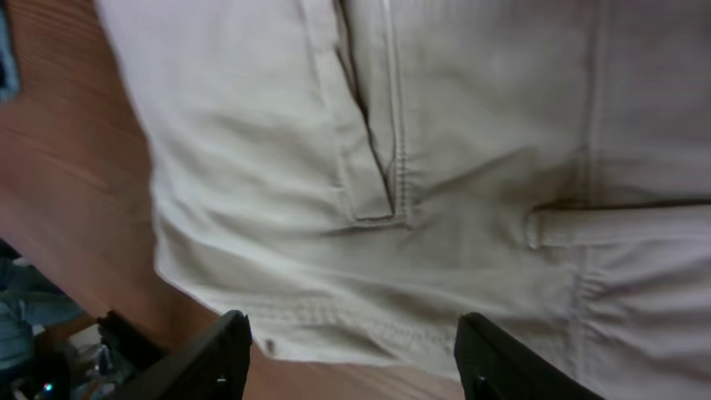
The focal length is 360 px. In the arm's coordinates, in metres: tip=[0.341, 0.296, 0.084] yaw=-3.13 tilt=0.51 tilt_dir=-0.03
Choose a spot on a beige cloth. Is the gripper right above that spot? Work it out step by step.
Beige cloth: pixel (433, 156)
Going straight down, the gripper lands at: (449, 204)
Gap right in the picture ~ -0.010 m
Gap up in the picture ~ 0.021 m
Picture right, in the arm's axes = (cos(yaw), sin(yaw)) = (cos(-3.13), sin(-3.13)) = (-1.000, -0.012)
Picture up, in the arm's axes = (-sin(yaw), cos(yaw)) = (0.012, -1.000)
Move = gap right * picture right + gap up * picture up = -0.010 * (-1.000, -0.012) + 0.021 * (0.012, -1.000) = (0.010, -0.021) m
Goal = tip + move = (0.341, 0.296) + (0.010, -0.021) = (0.351, 0.275) m
Length of the move = sqrt(0.010**2 + (-0.021)**2) = 0.023 m
Lined up (within 0.02 m)? 0.023 >= 0.02, so no
